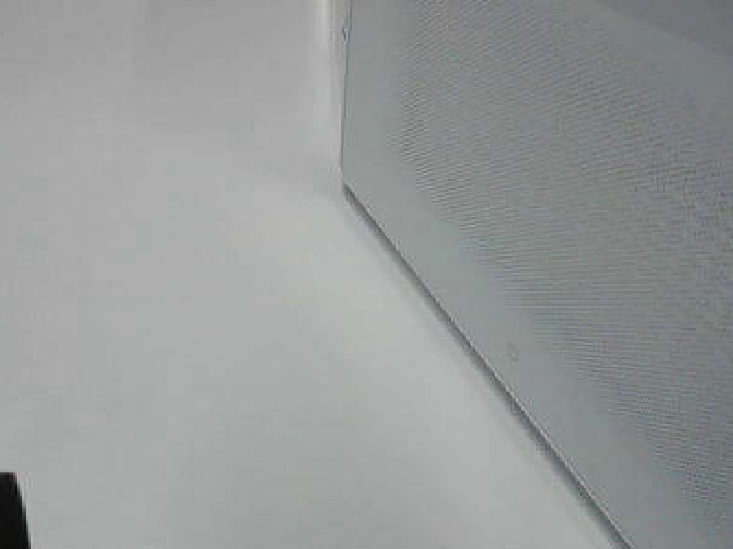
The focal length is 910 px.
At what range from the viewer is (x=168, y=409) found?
1.410ft

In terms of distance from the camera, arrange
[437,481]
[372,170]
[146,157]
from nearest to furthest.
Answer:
[437,481] < [372,170] < [146,157]

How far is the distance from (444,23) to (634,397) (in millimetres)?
172

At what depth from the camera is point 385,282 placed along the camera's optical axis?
1.614 ft

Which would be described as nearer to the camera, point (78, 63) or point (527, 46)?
point (527, 46)

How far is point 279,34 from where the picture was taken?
0.65 meters

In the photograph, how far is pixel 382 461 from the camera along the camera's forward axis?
41.5cm

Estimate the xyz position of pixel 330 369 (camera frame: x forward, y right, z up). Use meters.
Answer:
(0.450, -0.018, -0.047)

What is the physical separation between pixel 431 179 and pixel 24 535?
33.7 centimetres

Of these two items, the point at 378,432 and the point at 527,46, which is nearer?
the point at 527,46

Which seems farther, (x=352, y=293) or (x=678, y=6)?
(x=352, y=293)

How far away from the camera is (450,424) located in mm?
430

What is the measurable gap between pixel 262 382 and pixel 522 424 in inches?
5.02

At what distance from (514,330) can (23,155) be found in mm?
317

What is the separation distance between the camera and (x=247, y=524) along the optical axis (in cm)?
39.1

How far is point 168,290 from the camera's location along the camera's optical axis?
483 millimetres

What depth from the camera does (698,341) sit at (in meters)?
0.30

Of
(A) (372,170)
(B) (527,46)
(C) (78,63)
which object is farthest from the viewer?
(C) (78,63)

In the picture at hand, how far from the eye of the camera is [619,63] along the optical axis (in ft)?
0.97

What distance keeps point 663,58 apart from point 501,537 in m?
0.21

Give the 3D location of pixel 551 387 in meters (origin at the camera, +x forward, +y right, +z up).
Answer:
(0.406, 0.083, -0.051)

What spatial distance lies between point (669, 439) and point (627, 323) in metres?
0.05

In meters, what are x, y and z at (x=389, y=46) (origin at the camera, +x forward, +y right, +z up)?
(0.434, 0.011, 0.108)
